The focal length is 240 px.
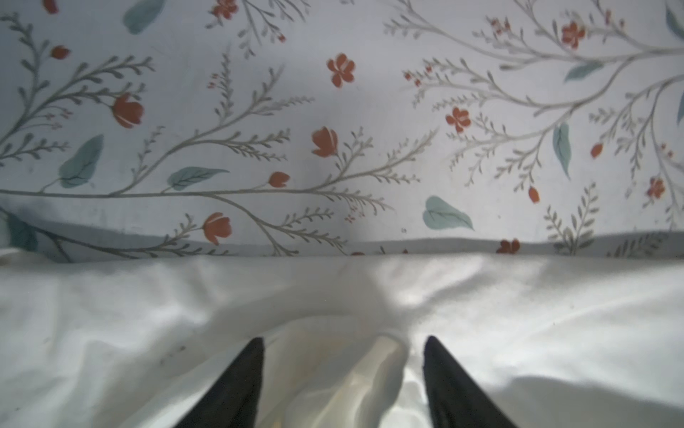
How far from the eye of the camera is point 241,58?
13.2 centimetres

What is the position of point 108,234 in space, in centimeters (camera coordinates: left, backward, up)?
(12.4, -12.7, -1.0)

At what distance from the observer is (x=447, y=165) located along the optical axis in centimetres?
14.3

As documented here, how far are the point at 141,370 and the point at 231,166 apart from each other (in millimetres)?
113

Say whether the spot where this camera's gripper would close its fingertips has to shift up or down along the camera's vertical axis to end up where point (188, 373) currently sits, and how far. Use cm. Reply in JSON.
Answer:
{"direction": "down", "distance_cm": 2.9}

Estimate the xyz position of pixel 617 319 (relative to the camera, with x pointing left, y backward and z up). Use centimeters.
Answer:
(-17.2, -14.9, -6.1)

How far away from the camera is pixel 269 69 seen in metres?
0.13

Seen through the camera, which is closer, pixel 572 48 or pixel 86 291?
pixel 86 291

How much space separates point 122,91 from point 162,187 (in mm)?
52

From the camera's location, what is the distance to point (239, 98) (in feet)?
0.43

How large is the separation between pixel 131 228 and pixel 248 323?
7.8cm

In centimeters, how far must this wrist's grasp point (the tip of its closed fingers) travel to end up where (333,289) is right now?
4.4

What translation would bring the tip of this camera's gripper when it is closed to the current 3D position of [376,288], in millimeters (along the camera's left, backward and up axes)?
(-20, -42, 12)

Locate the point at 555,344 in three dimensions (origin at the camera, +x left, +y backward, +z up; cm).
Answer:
(-13.2, -14.8, -7.5)

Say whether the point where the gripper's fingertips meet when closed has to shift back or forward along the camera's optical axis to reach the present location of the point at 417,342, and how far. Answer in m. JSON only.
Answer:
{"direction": "forward", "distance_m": 0.038}

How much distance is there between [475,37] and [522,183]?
8.6cm

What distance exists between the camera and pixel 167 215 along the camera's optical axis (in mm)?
130

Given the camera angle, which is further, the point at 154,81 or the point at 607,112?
the point at 607,112

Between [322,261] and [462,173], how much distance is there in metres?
0.10

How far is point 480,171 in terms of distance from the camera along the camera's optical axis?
14.4cm

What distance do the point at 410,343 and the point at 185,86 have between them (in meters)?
0.18

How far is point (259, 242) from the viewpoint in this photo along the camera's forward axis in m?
0.13

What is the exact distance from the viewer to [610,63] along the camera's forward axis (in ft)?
0.49

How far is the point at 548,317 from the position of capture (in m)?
0.14
